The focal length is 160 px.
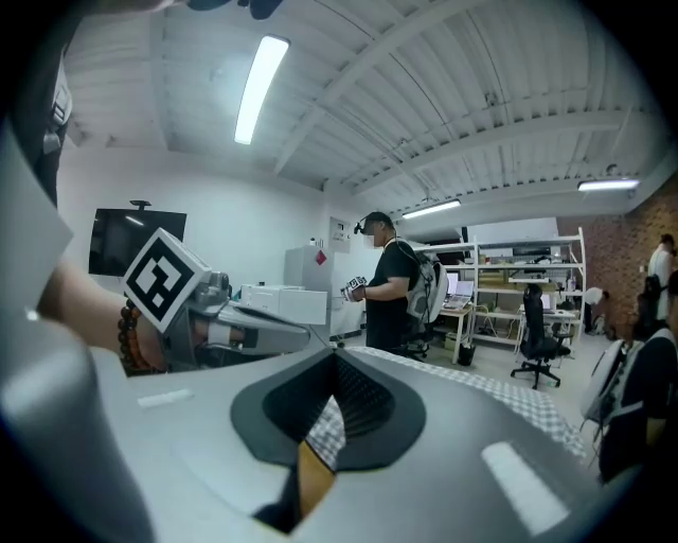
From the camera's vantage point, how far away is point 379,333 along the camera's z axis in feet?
3.810

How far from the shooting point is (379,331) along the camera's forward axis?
1.162 metres

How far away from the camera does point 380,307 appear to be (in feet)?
3.835

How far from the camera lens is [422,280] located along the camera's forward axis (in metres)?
1.228

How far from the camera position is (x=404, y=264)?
112.0cm

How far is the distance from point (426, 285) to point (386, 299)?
1.296 feet

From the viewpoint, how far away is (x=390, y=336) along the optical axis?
1.146 m

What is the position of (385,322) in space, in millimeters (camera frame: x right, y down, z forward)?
(321, 400, 1153)

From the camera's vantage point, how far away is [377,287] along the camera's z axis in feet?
3.738

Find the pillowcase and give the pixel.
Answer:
[327, 432]

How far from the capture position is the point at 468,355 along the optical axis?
1756mm

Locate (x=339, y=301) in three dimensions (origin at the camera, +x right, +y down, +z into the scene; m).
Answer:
(-0.055, 0.601, 2.981)
